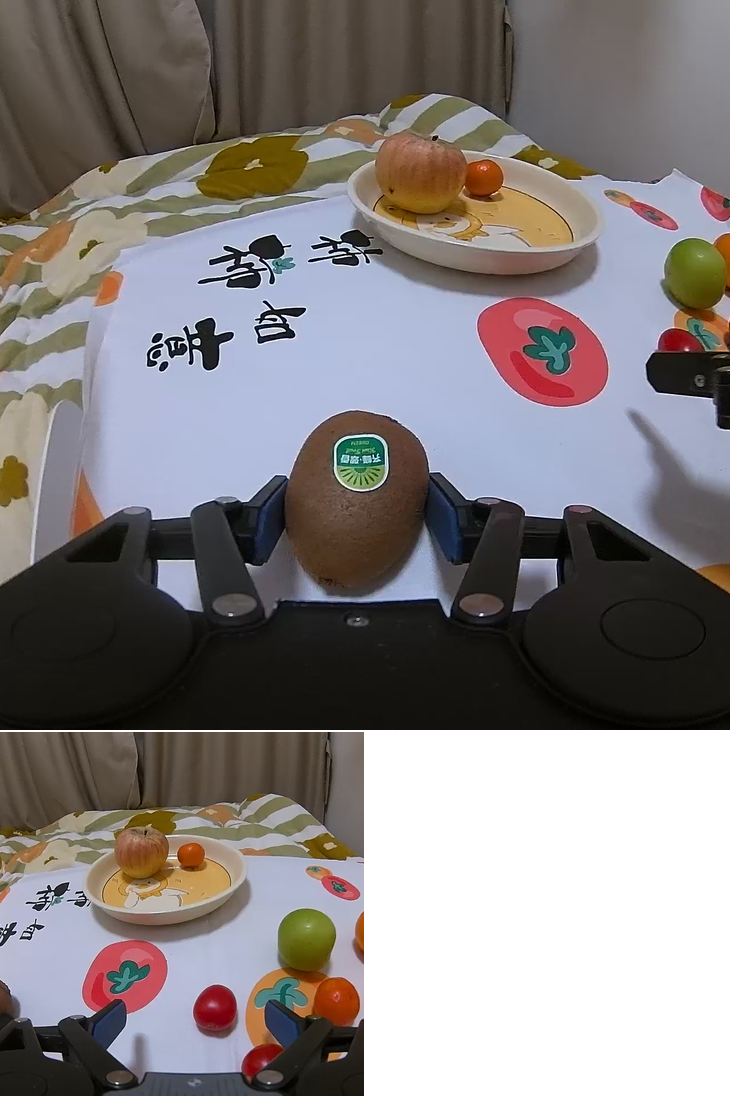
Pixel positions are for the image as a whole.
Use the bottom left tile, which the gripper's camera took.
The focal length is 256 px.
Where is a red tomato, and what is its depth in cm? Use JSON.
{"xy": [214, 1007], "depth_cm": 16.5}
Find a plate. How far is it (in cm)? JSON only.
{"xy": [223, 896], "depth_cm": 23.7}
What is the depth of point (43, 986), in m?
0.209
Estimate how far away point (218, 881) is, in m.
0.308
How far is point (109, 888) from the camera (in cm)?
30.9
